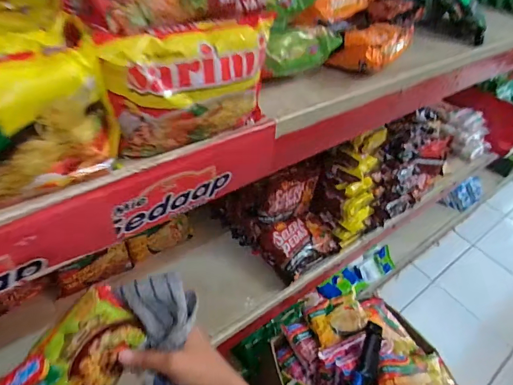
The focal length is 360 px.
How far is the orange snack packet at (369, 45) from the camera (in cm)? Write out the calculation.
Edge pixels: (325, 64), (413, 26)
Physical size ≈ 12.1 cm
Apparent size = √((413 - 325)² + (64 - 26)²) = 96 px
Depth = focal length · physical size / apparent size = 360 · 12.1 / 96 = 45.4 cm
